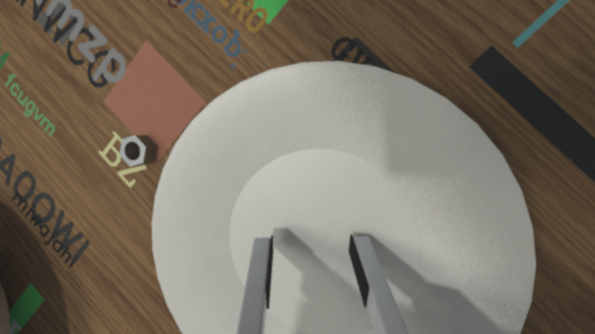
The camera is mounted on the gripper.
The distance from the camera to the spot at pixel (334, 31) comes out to 12.9 centimetres.
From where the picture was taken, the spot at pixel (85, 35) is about 16.0 centimetres away.
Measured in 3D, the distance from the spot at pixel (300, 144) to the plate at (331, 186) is 2.5 centimetres.
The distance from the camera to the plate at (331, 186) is 13.3 centimetres.
